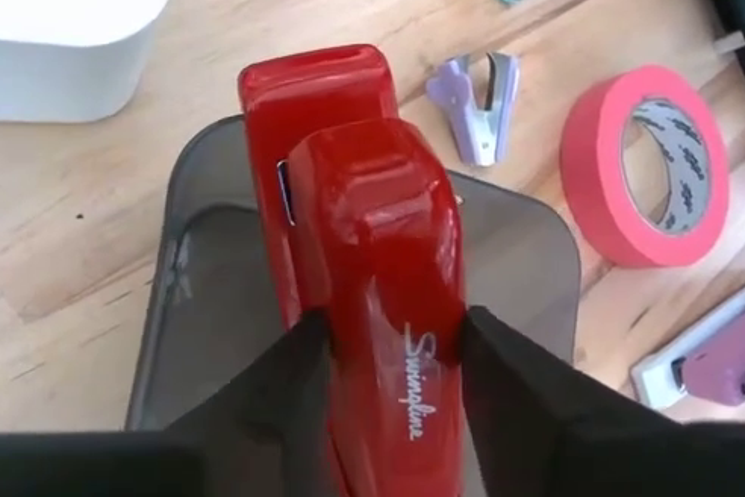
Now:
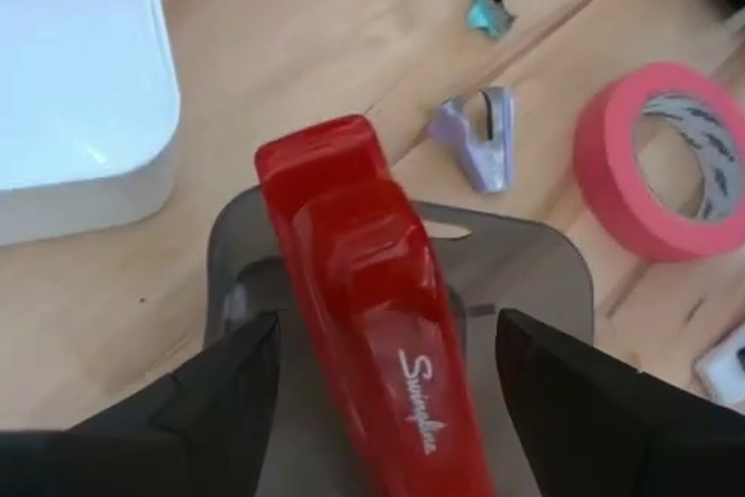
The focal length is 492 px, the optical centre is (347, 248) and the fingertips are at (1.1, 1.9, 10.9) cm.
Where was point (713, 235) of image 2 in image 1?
[673, 247]
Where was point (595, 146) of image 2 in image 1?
[587, 137]
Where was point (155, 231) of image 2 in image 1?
[108, 136]
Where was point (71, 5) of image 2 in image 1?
out of view
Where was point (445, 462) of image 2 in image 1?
[427, 451]
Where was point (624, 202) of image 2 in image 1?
[604, 198]
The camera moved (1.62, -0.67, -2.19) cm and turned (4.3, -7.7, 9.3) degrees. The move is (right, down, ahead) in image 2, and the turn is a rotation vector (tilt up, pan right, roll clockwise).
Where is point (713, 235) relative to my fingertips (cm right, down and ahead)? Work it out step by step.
Same point in image 1: (673, 247)
Lens distortion: small
Corrected for the turn = (673, 247) rotated by (-4.3, 7.7, -9.3) degrees = (775, 222)
Shift in x = 775 - 713 = 62 px
Pixels from centre = 775 - 347 = 428 px
Depth = (focal length × move right - pixels from centre × move ahead) / shift = (492 × 1.62 - 428 × (-2.19)) / 62 = (797.04 - (-937.32)) / 62 = 1734.36 / 62 = 28.0 cm
Right of the camera ≈ 21.1 cm
Down from the camera ≈ -0.7 cm
Offset = (right, down, depth) - fingertips = (21.1, -0.7, 28.0) - (1.1, 1.9, 10.9) = (20.0, -2.6, 17.1) cm
Between the fingers? no
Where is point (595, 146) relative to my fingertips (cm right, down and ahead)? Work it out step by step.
Same point in image 1: (587, 137)
Lens distortion: small
Corrected for the turn = (587, 137) rotated by (-4.3, 7.7, -9.3) degrees = (649, 123)
Shift in x = 649 - 595 = 54 px
Pixels from centre = 649 - 347 = 302 px
Depth = (focal length × move right - pixels from centre × move ahead) / shift = (492 × 1.62 - 302 × (-2.19)) / 54 = (797.04 - (-661.38)) / 54 = 1458.42 / 54 = 27.0 cm
Right of the camera = (x - centre x) × depth / focal length = (595 - 347) × 27.0 / 492 = 13.6 cm
Down from the camera = (y - centre y) × depth / focal length = (146 - 248) × 27.0 / 492 = -5.6 cm
Offset = (right, down, depth) - fingertips = (13.6, -5.6, 27.0) - (1.1, 1.9, 10.9) = (12.5, -7.5, 16.1) cm
Between the fingers? no
